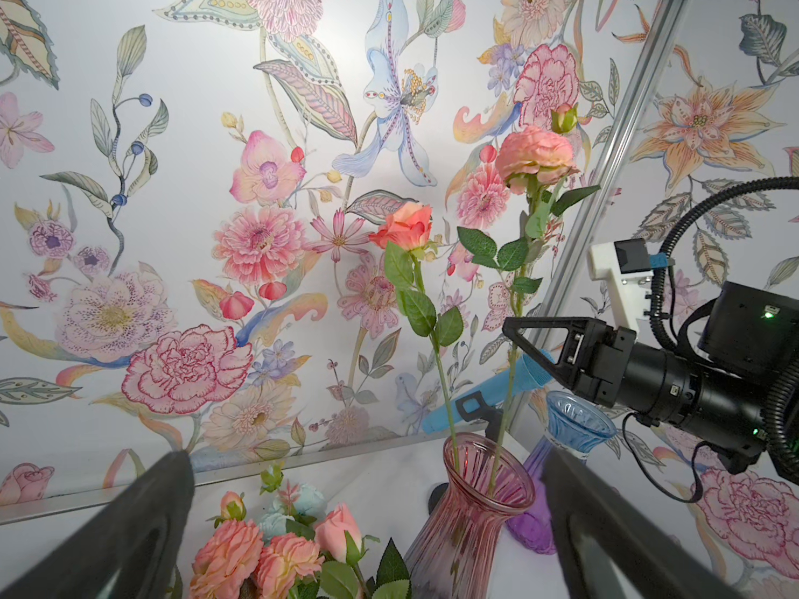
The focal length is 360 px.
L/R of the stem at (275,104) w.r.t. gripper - left
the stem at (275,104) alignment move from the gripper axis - left 115 millimetres / up 55 millimetres
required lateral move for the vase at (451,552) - right
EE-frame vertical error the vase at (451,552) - down 336 millimetres
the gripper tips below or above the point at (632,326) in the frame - below
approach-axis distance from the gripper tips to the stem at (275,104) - 421 millimetres
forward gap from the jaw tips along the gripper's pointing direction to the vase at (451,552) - 152 millimetres
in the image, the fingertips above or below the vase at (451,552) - above
